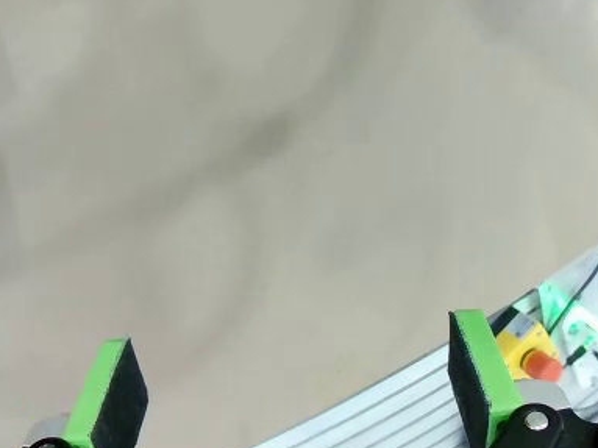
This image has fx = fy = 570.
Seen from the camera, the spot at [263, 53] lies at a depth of 346 mm.
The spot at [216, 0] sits 325 mm from the camera.
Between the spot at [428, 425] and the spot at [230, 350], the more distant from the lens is the spot at [428, 425].
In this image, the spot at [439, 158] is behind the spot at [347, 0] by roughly 61 mm.
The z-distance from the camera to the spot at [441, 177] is 419 mm.
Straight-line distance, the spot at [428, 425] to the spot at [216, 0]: 588 mm.
